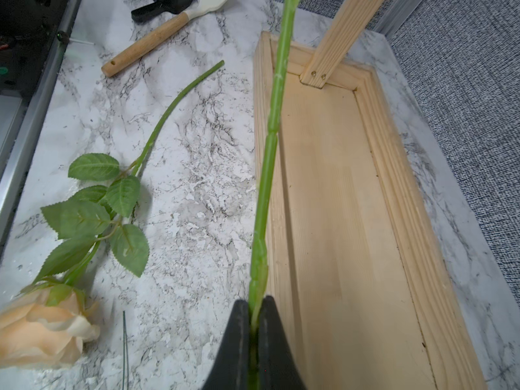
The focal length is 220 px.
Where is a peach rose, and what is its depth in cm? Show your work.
Pixel: (36, 335)
Opposite edges: (11, 303), (54, 367)
Size in the image = √((54 - 11)² + (367 - 303)²) = 77 px
Physical size ≈ 5.3 cm
Depth = focal length × physical size / size in the image = 220 × 5.3 / 77 = 15.1 cm
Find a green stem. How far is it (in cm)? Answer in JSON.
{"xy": [203, 76], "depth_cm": 35.7}
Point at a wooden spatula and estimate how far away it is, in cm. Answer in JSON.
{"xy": [151, 38], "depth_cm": 34.1}
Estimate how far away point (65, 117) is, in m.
0.269
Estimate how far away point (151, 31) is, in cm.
34.6
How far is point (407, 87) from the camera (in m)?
0.550
